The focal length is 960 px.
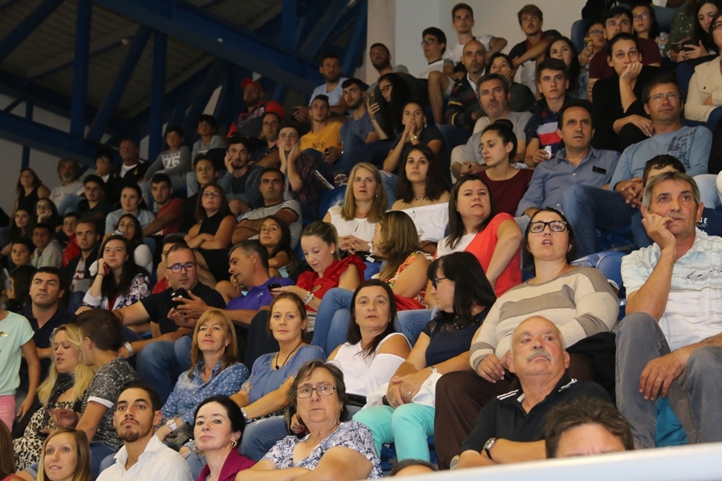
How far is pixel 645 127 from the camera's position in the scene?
15.1ft

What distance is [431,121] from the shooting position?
6.97m

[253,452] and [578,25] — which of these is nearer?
[253,452]

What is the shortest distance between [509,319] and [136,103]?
10.8 m

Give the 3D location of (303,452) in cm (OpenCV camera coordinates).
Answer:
(-19, 70, 316)

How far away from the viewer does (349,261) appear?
4629 millimetres

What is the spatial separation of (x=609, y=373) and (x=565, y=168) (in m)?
1.91

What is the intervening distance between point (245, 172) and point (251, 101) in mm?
1696

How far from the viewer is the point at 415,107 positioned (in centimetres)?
598

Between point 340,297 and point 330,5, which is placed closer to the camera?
point 340,297

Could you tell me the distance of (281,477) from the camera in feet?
9.71

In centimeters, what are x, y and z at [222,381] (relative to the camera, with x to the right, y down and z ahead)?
(-59, 61, 412)

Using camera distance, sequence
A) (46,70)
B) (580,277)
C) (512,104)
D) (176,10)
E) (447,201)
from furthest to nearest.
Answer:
(46,70) > (176,10) > (512,104) > (447,201) > (580,277)

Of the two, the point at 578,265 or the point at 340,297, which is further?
the point at 340,297

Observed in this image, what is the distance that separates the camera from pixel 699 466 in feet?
2.37

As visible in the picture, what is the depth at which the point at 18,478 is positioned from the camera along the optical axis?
3.74 meters

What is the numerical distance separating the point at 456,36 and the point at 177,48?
197 inches

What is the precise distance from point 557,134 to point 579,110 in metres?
0.77

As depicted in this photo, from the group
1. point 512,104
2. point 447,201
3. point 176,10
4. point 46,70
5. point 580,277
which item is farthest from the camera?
point 46,70

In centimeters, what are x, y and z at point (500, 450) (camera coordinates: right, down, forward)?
(36, 55, 252)

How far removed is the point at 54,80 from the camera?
1319 cm

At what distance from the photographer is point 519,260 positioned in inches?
157

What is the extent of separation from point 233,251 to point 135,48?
243 inches
